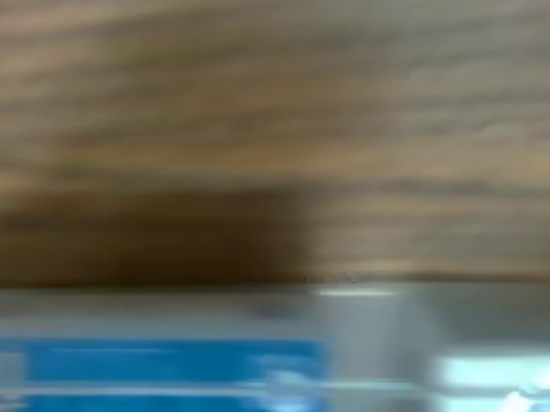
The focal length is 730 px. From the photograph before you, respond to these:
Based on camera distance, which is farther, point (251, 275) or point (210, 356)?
point (251, 275)

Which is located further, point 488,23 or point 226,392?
point 488,23

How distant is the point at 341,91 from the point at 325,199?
0.024m

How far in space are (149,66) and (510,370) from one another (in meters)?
0.105

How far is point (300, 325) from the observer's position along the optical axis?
16.6 cm

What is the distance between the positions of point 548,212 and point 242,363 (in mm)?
79

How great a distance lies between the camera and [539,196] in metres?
0.165

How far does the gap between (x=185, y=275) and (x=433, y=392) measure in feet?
0.208

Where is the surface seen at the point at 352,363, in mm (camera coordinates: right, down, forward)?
(18, 37, 169)

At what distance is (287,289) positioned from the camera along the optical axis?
0.558 ft

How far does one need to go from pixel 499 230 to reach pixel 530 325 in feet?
0.077

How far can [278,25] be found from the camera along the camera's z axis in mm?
159

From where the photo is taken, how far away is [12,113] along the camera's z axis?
6.46 inches

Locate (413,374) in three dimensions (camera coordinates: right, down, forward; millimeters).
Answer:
(32, 39, 168)

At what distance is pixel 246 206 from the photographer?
0.167 m

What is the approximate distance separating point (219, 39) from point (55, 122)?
0.041 m

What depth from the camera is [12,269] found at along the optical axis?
0.561ft

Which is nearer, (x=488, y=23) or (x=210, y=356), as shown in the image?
(x=210, y=356)

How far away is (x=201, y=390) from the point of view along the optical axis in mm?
137

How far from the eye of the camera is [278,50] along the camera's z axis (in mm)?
160

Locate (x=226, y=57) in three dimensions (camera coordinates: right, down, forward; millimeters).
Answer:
(-11, -32, 161)
